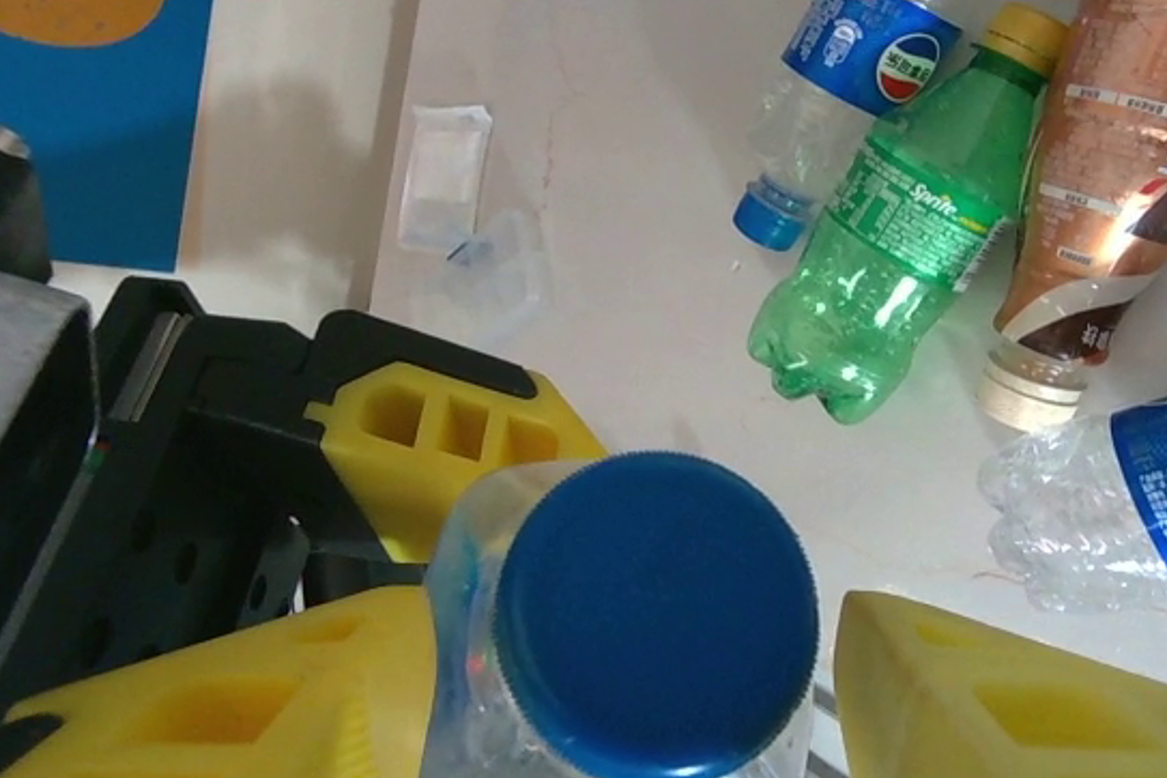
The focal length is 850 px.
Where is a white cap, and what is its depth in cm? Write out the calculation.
Position in the image: (1030, 405)
Edge pixels: (1018, 429), (1033, 380)
Size in pixels = √((1033 − 1018)² + (429 − 380)²) = 51 px
Actual size ≈ 1.8 cm
Distance from the camera = focal length × actual size / size in pixels = 850 × 1.8 / 51 = 30.0 cm
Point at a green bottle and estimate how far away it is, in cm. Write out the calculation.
Position in the image: (925, 198)
Edge pixels: (806, 394), (1043, 13)
Size in pixels = √((1043 − 806)² + (394 − 13)²) = 449 px
Actual size ≈ 15.4 cm
Distance from the camera = focal length × actual size / size in pixels = 850 × 15.4 / 449 = 29.2 cm
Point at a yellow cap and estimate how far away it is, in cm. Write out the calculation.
Position in the image: (1021, 33)
Edge pixels: (1015, 59), (1038, 10)
Size in pixels = √((1038 − 1015)² + (59 − 10)²) = 54 px
Actual size ≈ 1.7 cm
Distance from the camera = focal length × actual size / size in pixels = 850 × 1.7 / 54 = 26.8 cm
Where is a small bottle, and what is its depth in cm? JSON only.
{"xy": [1155, 501], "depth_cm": 23.2}
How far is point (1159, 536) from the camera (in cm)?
23.1
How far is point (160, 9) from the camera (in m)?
0.600
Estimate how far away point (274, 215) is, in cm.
68.6
